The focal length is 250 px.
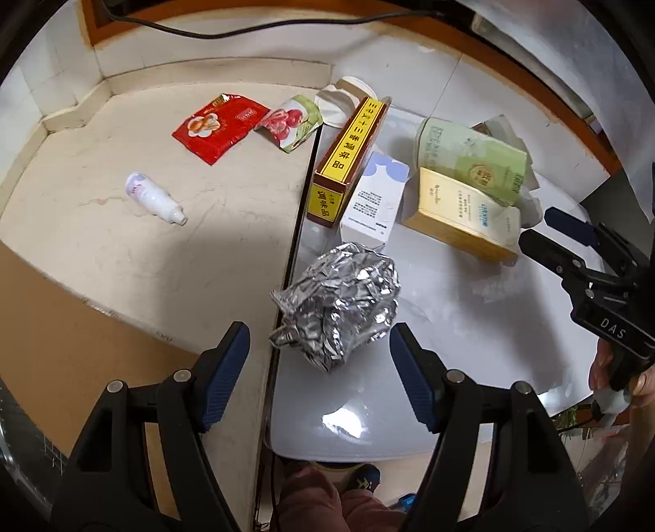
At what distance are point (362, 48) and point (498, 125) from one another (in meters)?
0.182

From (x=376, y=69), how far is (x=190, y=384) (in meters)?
0.357

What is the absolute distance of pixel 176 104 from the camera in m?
0.250

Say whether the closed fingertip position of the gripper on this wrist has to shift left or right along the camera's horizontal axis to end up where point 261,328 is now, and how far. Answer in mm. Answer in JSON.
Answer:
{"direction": "left", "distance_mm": 41}

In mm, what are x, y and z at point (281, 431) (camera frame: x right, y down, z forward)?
(-27, 116, 144)

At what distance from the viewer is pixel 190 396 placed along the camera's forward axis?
0.065 meters

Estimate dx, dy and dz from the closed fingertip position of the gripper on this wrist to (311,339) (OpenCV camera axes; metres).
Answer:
(-0.005, 0.008, 0.004)

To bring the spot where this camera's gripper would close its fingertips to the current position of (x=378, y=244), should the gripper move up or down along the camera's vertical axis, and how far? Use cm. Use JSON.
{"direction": "up", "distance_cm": 4.6}

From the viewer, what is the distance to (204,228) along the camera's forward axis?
0.623 feet

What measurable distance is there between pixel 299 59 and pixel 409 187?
224 mm

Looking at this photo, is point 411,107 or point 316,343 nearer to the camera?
point 316,343

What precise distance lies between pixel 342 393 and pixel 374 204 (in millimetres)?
137

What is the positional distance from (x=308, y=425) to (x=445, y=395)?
11.8cm

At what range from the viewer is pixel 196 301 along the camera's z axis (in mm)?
168

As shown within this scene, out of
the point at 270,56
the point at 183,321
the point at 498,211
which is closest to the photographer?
the point at 183,321

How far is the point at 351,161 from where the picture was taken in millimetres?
162

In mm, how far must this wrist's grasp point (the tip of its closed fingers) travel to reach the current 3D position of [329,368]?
32

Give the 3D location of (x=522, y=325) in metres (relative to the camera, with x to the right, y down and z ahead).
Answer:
(0.218, 0.069, 0.203)

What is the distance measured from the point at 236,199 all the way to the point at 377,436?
0.220 metres

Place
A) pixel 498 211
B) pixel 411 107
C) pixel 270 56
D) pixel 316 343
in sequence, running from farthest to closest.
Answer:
pixel 411 107, pixel 270 56, pixel 498 211, pixel 316 343

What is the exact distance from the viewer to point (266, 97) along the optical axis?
26.6 centimetres

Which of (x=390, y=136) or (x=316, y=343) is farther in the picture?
(x=390, y=136)

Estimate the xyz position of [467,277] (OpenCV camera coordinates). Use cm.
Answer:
(13.8, 1.5, 21.2)

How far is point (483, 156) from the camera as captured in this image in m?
0.175

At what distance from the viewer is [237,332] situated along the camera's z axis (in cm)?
10.0

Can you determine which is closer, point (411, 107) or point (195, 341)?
point (195, 341)

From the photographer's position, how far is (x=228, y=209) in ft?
0.653
